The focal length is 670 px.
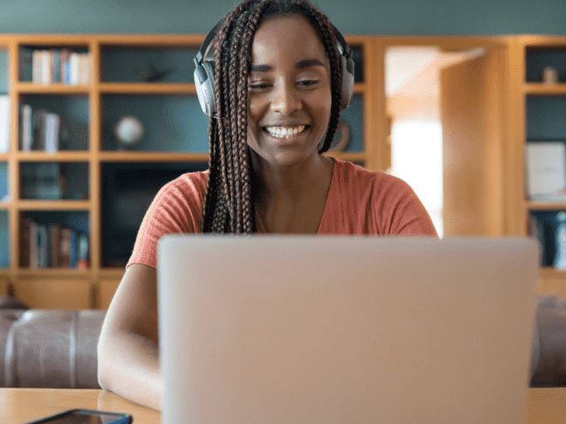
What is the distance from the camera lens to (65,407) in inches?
32.8

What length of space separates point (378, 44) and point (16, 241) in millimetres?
2781

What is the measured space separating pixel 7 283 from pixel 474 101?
3595mm

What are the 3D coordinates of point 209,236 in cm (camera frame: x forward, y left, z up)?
(50, 6, -2)

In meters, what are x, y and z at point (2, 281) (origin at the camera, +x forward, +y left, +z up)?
(4.35, 1.88, -0.47)

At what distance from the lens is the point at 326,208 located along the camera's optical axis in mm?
1236

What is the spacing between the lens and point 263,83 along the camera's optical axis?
3.71 feet

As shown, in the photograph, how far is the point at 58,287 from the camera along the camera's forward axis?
4375 millimetres

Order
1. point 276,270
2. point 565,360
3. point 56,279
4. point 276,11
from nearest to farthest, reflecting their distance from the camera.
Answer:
point 276,270, point 276,11, point 565,360, point 56,279

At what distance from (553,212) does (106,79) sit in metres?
3.38

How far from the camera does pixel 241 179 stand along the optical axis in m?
1.15

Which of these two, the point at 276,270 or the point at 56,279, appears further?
the point at 56,279

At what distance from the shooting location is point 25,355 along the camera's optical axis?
1.48 meters

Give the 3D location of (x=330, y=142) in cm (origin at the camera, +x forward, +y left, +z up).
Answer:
(136, -10, 14)

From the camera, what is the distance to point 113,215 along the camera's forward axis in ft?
15.3

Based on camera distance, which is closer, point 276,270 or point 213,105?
point 276,270

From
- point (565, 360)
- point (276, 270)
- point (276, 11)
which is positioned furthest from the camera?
point (565, 360)

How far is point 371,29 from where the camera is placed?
483 centimetres

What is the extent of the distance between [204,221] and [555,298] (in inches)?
58.2

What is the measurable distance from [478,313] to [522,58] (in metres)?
4.53

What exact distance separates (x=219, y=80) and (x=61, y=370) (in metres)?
0.78

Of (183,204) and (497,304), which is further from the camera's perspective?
(183,204)

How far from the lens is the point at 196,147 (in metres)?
4.84
